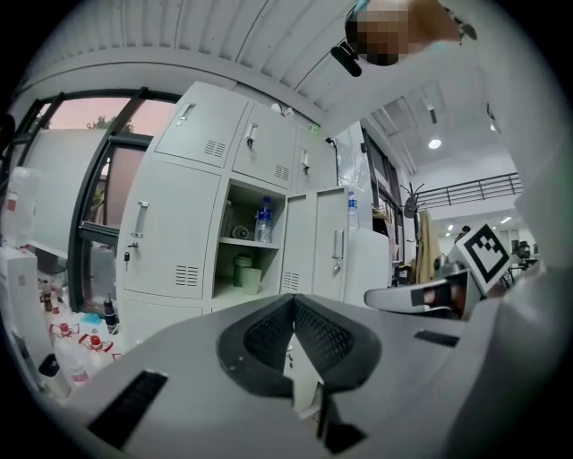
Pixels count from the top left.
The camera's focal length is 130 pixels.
[request] depth check: the spot at column 366, row 255 beyond the spot at column 389, row 125? (yes/no)
[reply] No
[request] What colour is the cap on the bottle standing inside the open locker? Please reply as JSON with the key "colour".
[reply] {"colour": "blue"}
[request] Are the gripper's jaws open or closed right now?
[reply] The gripper's dark jaws look closed, with their tips meeting or nearly meeting.
[request] Is the camera closer to the cup at column 251, row 281 than to the spot at column 176, row 237? (yes/no)
[reply] No
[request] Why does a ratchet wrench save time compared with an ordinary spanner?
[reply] It turns the fastener in one direction and slips freely in the other, so you don't have to lift it off and reposition it after each stroke.
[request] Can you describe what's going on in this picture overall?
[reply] A wide fisheye view looks past a gripper toward a set of metal lockers, one of which is open with a bottle and some containers on its shelves. Windows and more bottles are on the left, while the right side opens onto a bright indoor space with a railing higher up. A black-and-white square marker is also visible on the right.
[request] please estimate depth for the spot at column 328, row 217
Answer in inches.
[reply] Its depth is about 18.1 inches.
